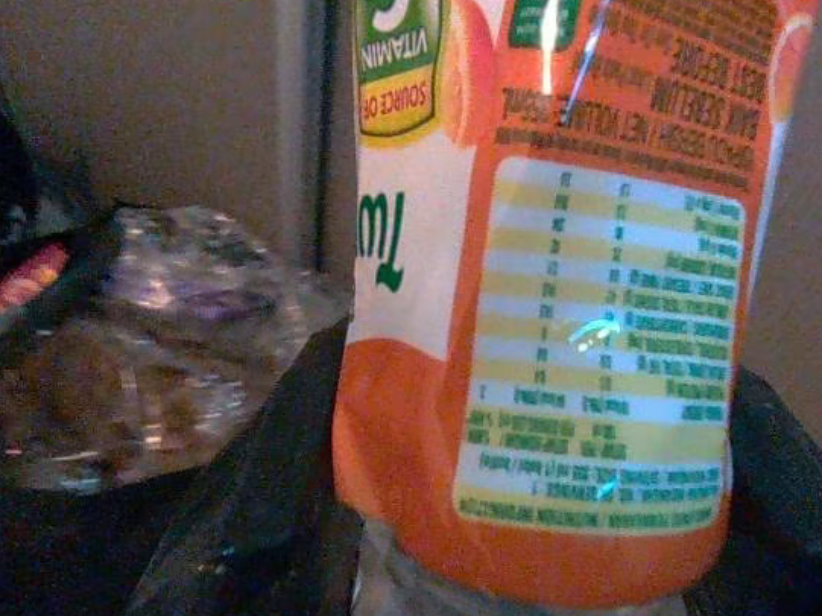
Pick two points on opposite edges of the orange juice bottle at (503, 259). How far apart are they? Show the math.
True size: about 4.3 cm
Opposite edges: (357, 253), (752, 270)
Apparent size = sqrt((752 - 357)^2 + (270 - 253)^2) = 395 px
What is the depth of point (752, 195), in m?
0.07
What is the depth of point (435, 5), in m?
0.06
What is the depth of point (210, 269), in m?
0.54
